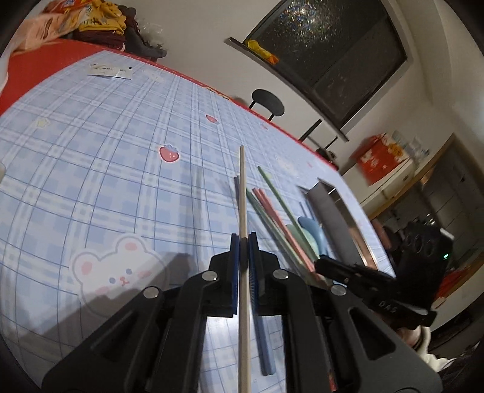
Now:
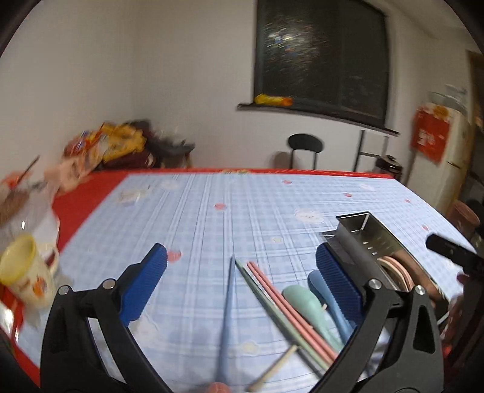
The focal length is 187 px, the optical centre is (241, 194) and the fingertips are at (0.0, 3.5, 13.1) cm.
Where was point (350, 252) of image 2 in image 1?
[321, 213]
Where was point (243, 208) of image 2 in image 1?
[234, 131]
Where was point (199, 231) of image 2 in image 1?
[195, 135]
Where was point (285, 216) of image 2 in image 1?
[269, 156]
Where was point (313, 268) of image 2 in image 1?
[300, 215]
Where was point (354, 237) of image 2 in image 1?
[333, 203]
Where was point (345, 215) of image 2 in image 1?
[323, 182]
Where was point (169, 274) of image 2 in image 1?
[168, 174]
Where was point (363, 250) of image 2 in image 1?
[341, 217]
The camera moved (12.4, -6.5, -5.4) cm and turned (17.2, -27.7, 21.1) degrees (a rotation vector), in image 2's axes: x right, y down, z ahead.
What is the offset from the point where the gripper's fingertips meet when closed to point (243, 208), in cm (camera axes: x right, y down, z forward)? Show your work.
Match in image 1: (234, 131)
Lens distortion: small
With the camera's turn undone = (234, 131) rotated by (-17.2, 27.7, -21.1) degrees = (313, 176)
Parallax in x = 313 − 243 = 70 px
Pixels from centre = 313 − 241 = 72 px
Depth = (focal length × move right − pixels from centre × move ahead) ÷ parallax = (187 × 12.4 − 72 × (-5.4)) ÷ 70 = (2318.8 − (-388.8)) ÷ 70 = 2707.6 ÷ 70 = 38.7 cm
Right of the camera = (x − centre x) × depth ÷ focal length = (243 − 241) × 38.7 ÷ 187 = 0.4 cm
Down from the camera = (y − centre y) × depth ÷ focal length = (208 − 194) × 38.7 ÷ 187 = 2.9 cm
Offset = (right, down, depth) − fingertips = (0.4, 2.9, 38.7) − (0.0, 3.5, 13.1) = (0.4, -0.6, 25.6) cm
Between the fingers? no
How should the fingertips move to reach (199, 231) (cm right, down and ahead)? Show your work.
Match in image 1: (195, 135)
Lens distortion: small
With the camera's turn undone = (195, 135) rotated by (-17.2, 27.7, -21.1) degrees = (279, 196)
Parallax in x = 279 − 199 = 80 px
Pixels from centre = 279 − 241 = 38 px
Depth = (focal length × move right − pixels from centre × move ahead) ÷ parallax = (187 × 12.4 − 38 × (-5.4)) ÷ 80 = (2318.8 − (-205.2)) ÷ 80 = 2524 ÷ 80 = 31.6 cm
Right of the camera ≈ -7.4 cm
Down from the camera ≈ 6.5 cm
Offset = (right, down, depth) − fingertips = (-7.4, 6.5, 31.6) − (0.0, 3.5, 13.1) = (-7.4, 3.0, 18.5) cm
Between the fingers? no
